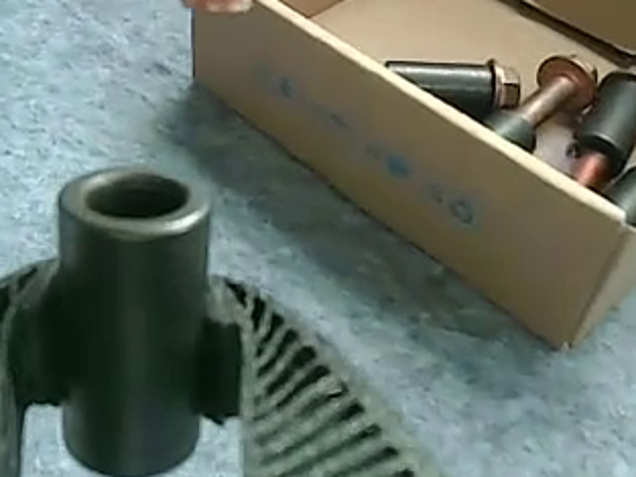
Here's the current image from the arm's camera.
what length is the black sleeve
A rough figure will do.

4 cm

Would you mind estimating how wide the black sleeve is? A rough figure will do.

2 cm

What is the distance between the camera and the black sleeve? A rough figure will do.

11 cm

